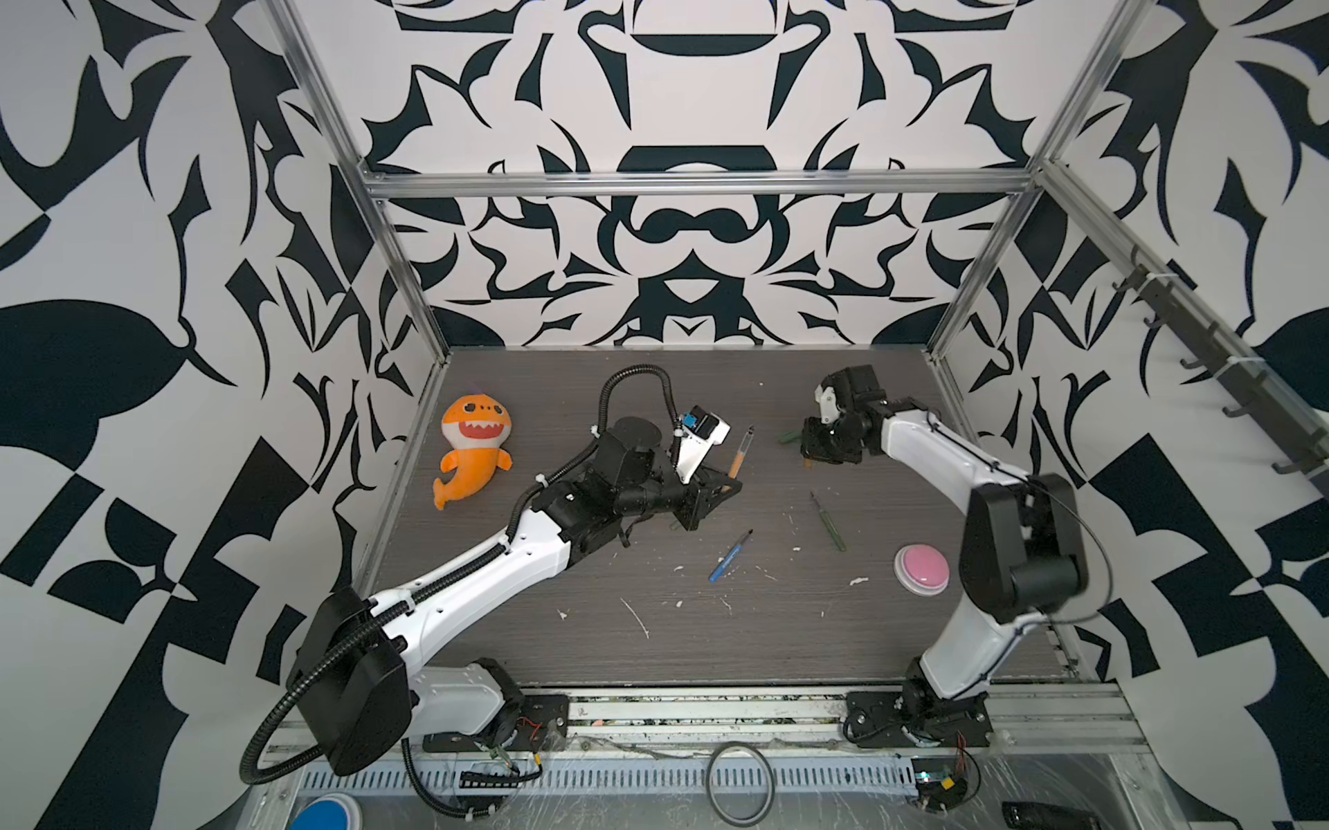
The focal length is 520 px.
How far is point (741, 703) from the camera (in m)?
0.77
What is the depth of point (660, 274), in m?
1.15
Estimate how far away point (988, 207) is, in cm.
102.0
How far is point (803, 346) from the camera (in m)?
1.27
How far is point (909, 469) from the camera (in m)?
0.65
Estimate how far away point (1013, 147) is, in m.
0.94
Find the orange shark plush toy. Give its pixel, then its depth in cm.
(476, 428), 98.9 cm
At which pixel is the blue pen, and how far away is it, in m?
(724, 566), 0.900 m
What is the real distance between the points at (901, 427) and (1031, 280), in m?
0.55
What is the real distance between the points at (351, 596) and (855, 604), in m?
0.74
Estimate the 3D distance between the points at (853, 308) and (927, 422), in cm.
63.0
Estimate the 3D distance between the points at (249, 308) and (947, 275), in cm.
126.8
